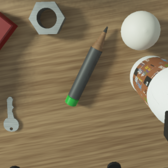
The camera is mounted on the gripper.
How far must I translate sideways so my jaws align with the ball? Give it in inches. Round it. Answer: 2 in right.
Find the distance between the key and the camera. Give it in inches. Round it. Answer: 10 in.
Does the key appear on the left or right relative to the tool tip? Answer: Left.
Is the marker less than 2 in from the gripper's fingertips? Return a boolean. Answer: False
